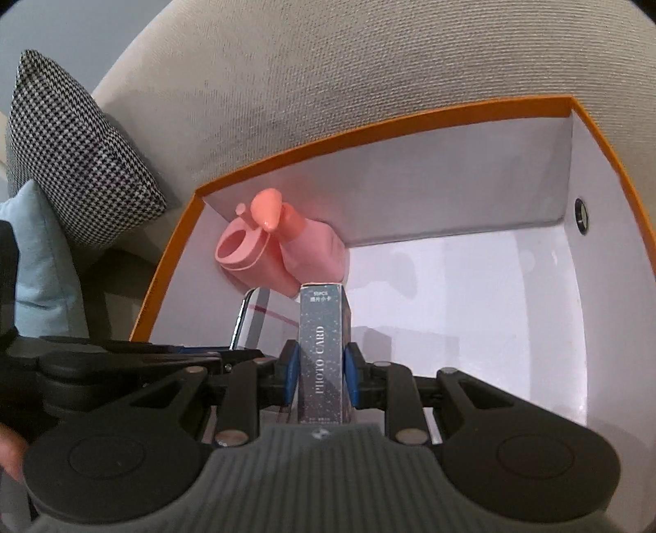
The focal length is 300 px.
Question: How far does the spot at pixel (248, 26) lie from the point of view of this shot? A rough figure will do.
Answer: about 14 cm

Question: Find the depth of the spot at pixel (151, 311). A rough figure will do.
Answer: about 20 cm

Question: please estimate depth for the spot at pixel (310, 111)
A rough figure will do.
Answer: about 18 cm

Question: Distance of the spot at pixel (518, 113) relative to the spot at pixel (310, 111)? A rough figure will do.
Answer: about 13 cm

